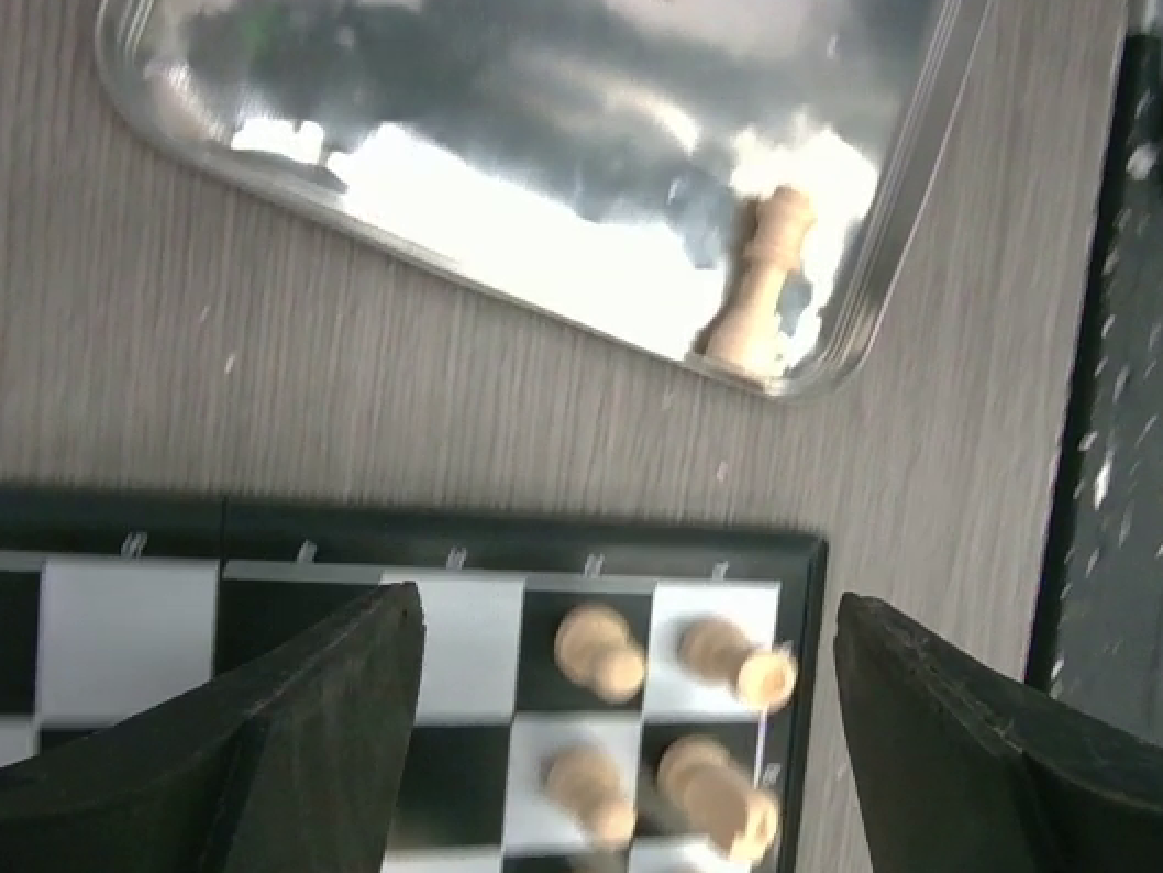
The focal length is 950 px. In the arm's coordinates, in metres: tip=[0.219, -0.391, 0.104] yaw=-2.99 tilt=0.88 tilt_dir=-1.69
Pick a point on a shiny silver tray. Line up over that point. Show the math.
Shiny silver tray: pixel (541, 122)
Going straight down, the gripper lands at: (532, 561)
Offset right in the picture: about 0.005 m
Offset up in the picture: about 0.102 m
Picture right, in the arm's axes = (cos(yaw), sin(yaw)) = (cos(-2.99), sin(-2.99)) = (-0.989, -0.151)
Picture up, in the arm's axes = (-sin(yaw), cos(yaw)) = (0.151, -0.989)
Move = offset right * picture right + offset up * picture up = 0.005 * (-0.989, -0.151) + 0.102 * (0.151, -0.989) = (0.010, -0.102) m
Goal = tip + move = (0.219, -0.391) + (0.010, -0.102) = (0.229, -0.493) m
Distance to move = sqrt(0.010^2 + (-0.102)^2) = 0.102 m
Already lined up (within 0.02 m)? 0.102 >= 0.02, so no
